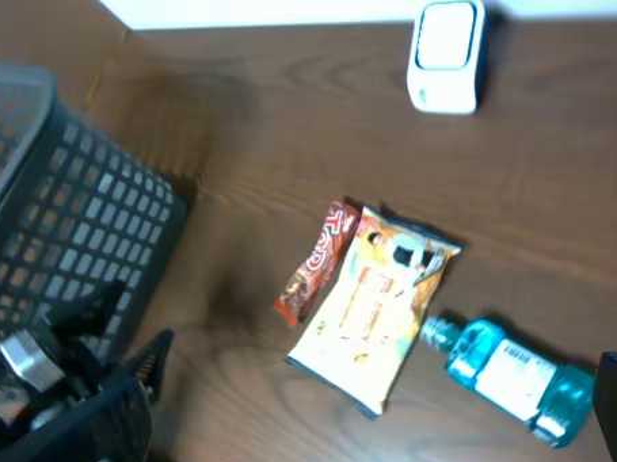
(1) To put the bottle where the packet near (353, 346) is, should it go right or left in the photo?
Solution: left
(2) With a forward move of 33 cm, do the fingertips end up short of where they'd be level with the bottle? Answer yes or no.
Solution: No
